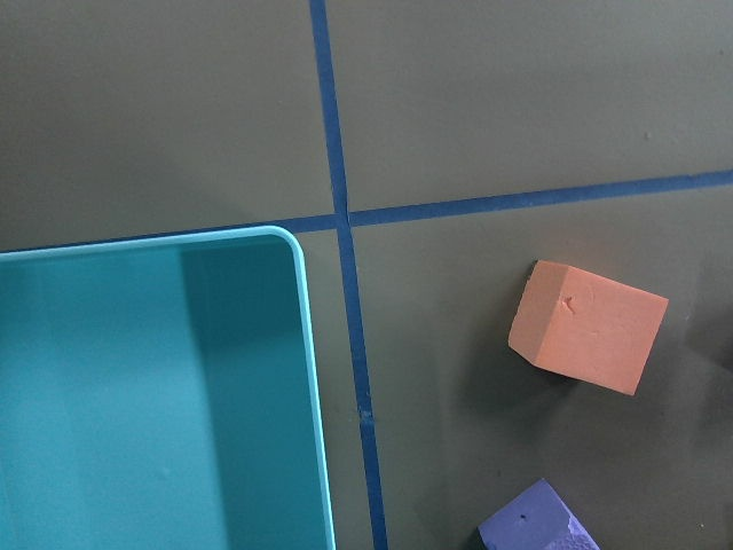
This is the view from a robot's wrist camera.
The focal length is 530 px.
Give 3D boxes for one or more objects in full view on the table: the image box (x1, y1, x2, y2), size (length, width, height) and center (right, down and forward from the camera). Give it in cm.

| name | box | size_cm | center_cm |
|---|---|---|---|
| orange foam cube | [509, 260, 669, 395] | [6.5, 6.0, 6.0] | [13.2, 2.9, 33.3] |

